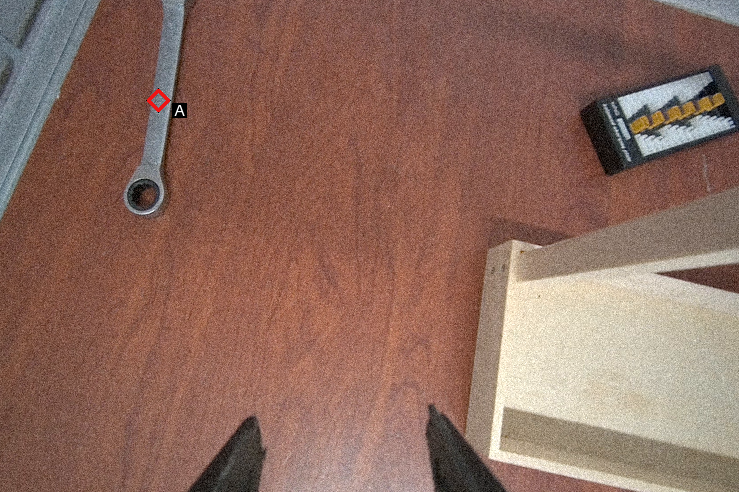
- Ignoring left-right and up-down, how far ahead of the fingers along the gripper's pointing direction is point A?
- About 0.239 metres, forward only.
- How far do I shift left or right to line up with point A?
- My estimate is 0.171 metres left.
